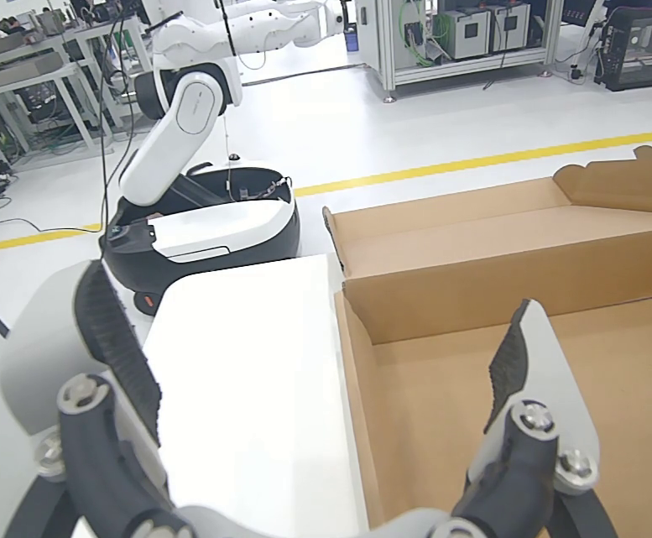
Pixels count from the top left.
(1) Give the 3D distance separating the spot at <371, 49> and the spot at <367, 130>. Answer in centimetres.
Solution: Around 83.2 cm.
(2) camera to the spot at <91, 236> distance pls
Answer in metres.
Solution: Around 2.046 m.
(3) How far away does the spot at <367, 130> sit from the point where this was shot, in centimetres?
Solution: Around 254.8 cm.
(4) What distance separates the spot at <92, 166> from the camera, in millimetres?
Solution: Around 2800 mm.
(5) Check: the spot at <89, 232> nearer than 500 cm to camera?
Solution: Yes.
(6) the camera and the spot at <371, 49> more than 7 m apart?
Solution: No.
